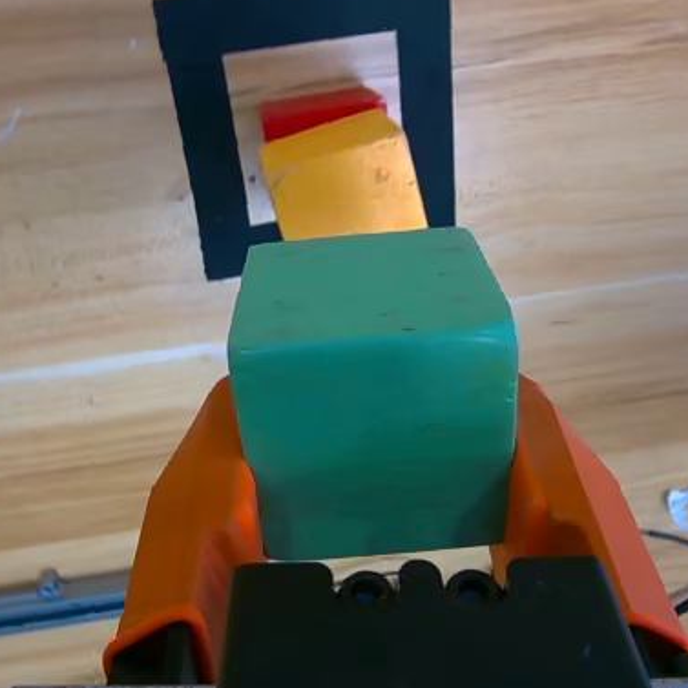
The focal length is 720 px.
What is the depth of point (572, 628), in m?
0.07
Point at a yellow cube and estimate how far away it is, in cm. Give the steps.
Location: (347, 187)
Opposite edges: (272, 200), (414, 164)
Size in pixels = sqrt((414 - 272)^2 + (200 - 164)^2) = 146 px
Actual size ≈ 4.0 cm
Depth = focal length * actual size / size in pixels = 720 * 4.0 / 146 = 19.7 cm
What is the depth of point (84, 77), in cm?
25.0
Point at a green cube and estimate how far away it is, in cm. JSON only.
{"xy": [375, 387], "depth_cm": 10.6}
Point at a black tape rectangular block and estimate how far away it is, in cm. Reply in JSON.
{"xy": [192, 132], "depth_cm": 26.2}
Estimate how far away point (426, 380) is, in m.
0.11
